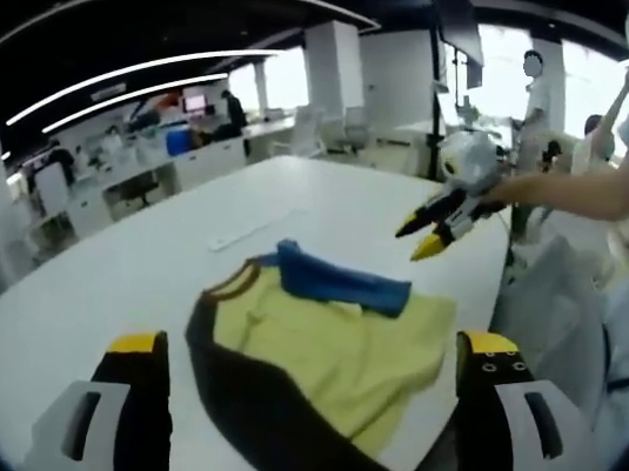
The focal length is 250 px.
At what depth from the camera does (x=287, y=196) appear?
83.1 cm

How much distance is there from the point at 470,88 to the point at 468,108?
0.573 feet

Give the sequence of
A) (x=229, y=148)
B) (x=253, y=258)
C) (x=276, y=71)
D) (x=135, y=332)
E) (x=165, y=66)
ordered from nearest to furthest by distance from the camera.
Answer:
(x=135, y=332)
(x=253, y=258)
(x=229, y=148)
(x=165, y=66)
(x=276, y=71)

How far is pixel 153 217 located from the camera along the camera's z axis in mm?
809

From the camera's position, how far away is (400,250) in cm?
51.5

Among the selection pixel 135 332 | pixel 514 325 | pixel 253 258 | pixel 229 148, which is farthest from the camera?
pixel 229 148

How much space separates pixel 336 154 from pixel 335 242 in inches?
152.21

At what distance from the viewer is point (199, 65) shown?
16.632 ft

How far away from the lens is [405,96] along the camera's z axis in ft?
13.695

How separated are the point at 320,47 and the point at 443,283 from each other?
473.2cm

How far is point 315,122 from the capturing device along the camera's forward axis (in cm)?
257.1

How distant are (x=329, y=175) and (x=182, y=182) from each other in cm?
178.6

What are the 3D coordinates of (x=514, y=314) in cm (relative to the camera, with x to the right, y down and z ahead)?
(35.2, 14.1, 31.8)

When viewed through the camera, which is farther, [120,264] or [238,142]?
[238,142]

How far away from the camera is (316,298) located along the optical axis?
1.353 feet

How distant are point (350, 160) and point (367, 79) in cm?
219.3

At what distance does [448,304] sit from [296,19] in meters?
4.842

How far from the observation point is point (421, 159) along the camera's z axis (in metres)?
2.143

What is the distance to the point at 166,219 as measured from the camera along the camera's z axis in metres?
0.781

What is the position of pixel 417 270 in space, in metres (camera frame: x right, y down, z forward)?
(0.201, 0.069, 0.453)

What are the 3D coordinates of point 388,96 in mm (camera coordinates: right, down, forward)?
(1531, -2828, 4386)

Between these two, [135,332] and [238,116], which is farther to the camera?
[238,116]
